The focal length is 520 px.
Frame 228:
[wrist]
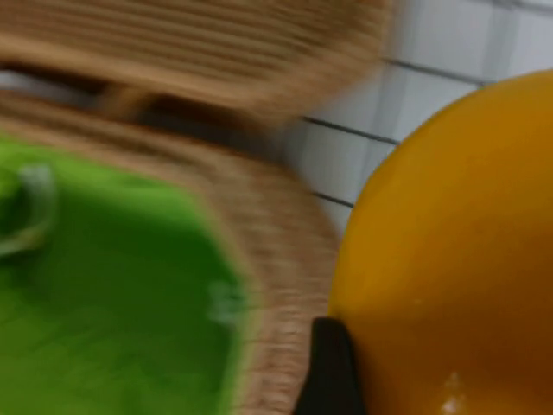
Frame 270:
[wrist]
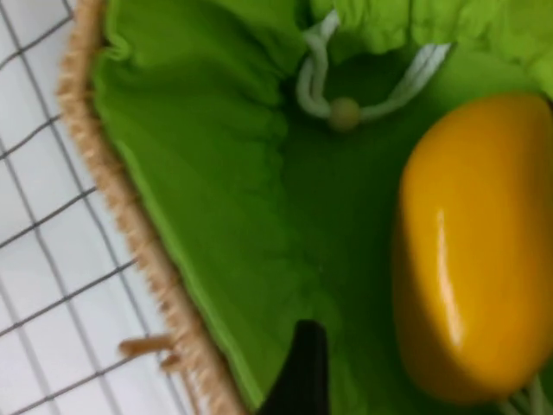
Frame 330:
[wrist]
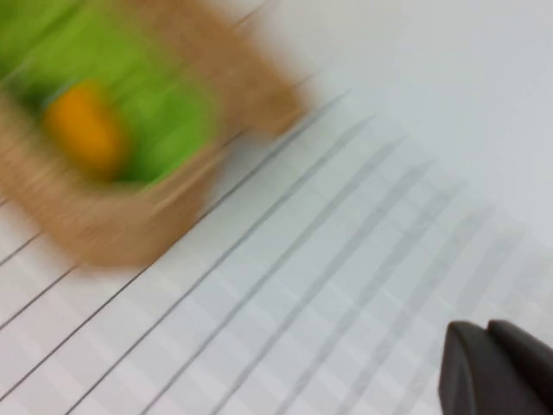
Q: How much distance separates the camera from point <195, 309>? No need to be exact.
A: 529 mm
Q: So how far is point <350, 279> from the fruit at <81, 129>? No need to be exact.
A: 327 mm
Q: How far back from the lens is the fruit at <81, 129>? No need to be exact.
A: 523 mm
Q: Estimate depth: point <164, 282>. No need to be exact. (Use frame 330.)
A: 535 mm
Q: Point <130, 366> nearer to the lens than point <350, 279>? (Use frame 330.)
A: yes
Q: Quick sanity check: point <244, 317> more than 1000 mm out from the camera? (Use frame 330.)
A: no
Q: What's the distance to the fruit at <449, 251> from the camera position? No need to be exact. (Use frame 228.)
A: 95 mm
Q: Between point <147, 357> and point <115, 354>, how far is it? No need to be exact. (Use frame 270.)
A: 21 mm
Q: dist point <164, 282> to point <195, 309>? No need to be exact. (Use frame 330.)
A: 43 mm
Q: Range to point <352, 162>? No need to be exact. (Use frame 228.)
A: 304 mm
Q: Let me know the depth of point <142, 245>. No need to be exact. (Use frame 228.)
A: 355 mm
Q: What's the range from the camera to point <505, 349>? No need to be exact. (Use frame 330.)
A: 100 mm
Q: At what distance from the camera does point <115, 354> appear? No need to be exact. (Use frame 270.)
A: 300 mm
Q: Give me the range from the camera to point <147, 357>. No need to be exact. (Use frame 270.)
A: 293 mm
